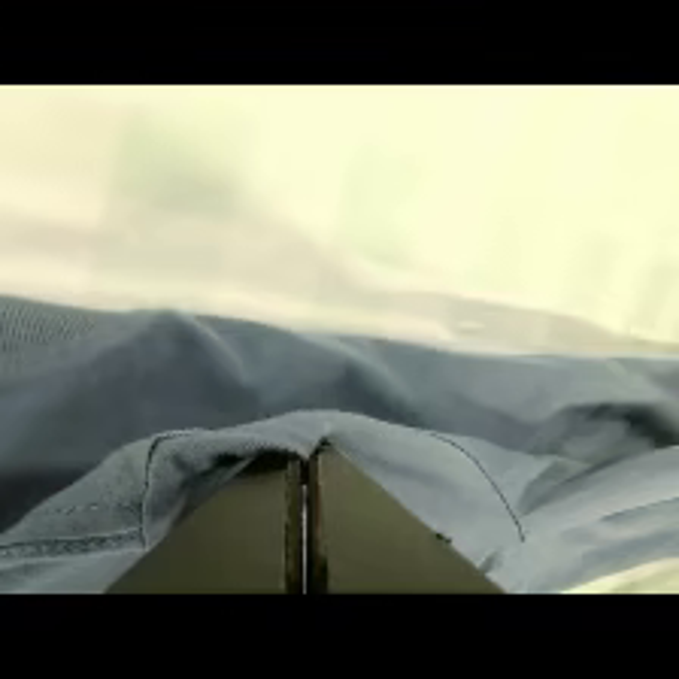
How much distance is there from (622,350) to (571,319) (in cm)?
6.5

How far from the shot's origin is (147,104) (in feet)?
0.611

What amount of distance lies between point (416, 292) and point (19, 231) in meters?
0.148

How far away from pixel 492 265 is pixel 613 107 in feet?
0.308

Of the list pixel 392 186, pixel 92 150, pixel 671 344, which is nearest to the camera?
pixel 92 150

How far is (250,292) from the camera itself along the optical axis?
227 mm

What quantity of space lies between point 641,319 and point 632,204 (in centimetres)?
7.8

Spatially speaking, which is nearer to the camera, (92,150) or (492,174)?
(92,150)

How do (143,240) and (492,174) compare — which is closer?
(143,240)

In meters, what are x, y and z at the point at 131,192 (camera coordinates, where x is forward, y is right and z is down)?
(0.192, -0.049, -0.042)

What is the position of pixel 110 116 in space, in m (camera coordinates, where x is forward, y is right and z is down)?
(0.182, -0.051, -0.059)

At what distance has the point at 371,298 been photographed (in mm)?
262

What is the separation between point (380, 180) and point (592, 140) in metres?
0.127

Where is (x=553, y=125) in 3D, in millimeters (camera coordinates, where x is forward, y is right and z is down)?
(297, 96, -92)

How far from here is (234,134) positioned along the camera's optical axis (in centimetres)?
20.6

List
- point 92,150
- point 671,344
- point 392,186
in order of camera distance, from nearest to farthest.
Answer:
point 92,150
point 392,186
point 671,344

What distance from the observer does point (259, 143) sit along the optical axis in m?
0.212

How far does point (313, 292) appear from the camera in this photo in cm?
24.4

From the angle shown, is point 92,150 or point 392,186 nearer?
point 92,150

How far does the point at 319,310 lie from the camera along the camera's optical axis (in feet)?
0.814

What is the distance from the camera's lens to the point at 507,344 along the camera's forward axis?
0.330 m

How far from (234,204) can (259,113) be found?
27 millimetres

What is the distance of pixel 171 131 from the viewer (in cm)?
19.3
